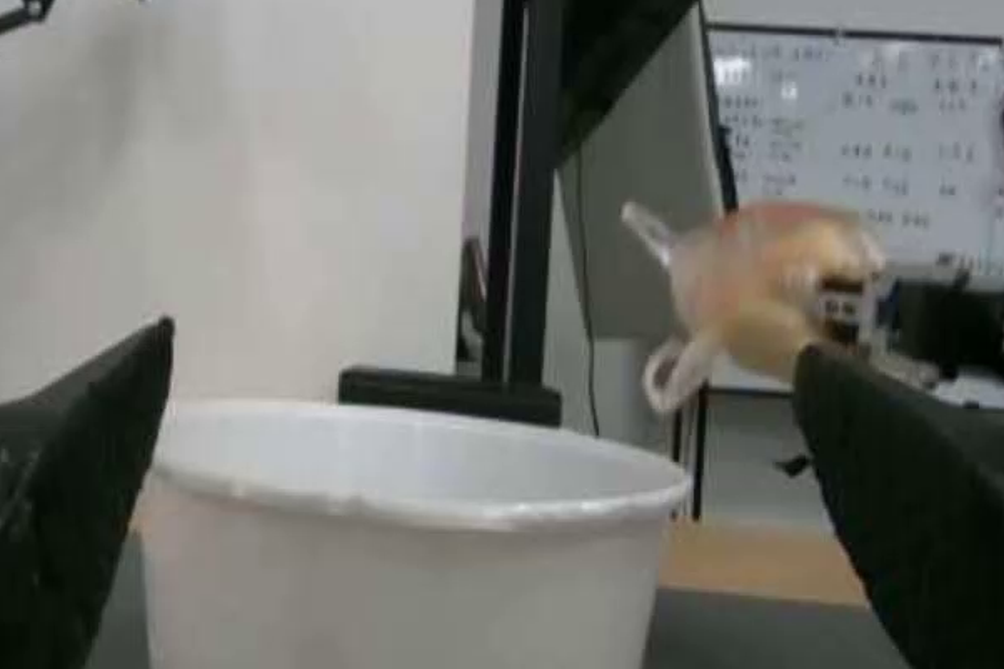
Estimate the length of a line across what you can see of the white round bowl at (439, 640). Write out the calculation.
True span ~ 17.7 cm
Edge pixels: (148, 604), (639, 665)
Apparent span = sqrt((639 - 148)**2 + (665 - 604)**2) = 495 px
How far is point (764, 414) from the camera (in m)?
2.908
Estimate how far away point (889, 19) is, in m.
2.816
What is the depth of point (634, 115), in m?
1.863
